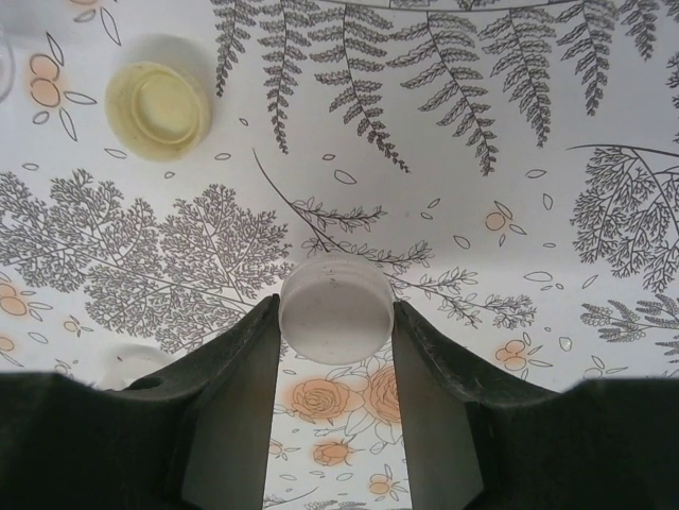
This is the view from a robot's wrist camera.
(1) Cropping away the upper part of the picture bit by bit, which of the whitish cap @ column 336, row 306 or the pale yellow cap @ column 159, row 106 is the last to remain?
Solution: The whitish cap
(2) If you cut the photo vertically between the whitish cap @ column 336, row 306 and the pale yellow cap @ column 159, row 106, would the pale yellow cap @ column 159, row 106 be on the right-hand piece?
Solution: No
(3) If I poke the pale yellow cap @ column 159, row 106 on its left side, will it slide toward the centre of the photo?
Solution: Yes
